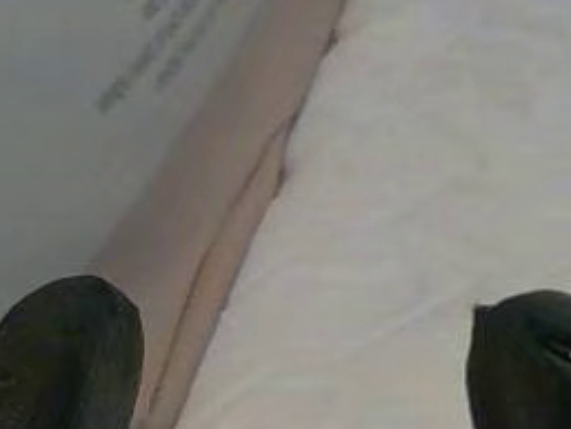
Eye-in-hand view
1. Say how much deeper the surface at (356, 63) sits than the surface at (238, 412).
36.3 cm.
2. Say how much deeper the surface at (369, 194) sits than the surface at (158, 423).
15.5 cm.
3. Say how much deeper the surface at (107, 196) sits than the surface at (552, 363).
45.3 cm.
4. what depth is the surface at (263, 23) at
80.8 cm.
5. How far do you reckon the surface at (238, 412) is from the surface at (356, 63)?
44.1 cm.
